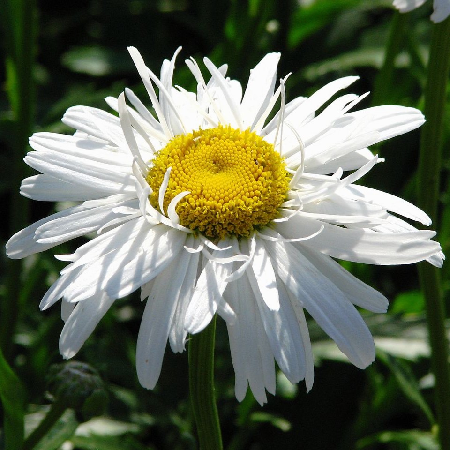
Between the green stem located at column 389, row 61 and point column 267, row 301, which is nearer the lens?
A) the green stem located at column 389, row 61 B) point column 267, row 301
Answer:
B)
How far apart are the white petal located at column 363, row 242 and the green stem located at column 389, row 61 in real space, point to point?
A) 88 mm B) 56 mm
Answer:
A)
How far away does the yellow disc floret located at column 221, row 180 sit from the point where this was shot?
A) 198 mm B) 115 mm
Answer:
A)
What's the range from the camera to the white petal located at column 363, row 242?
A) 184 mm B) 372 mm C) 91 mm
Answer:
A)
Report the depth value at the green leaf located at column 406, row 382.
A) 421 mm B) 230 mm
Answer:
B)
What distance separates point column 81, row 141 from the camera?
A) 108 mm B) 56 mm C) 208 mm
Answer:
C)
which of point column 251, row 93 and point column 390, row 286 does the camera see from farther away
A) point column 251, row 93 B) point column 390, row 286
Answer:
B)
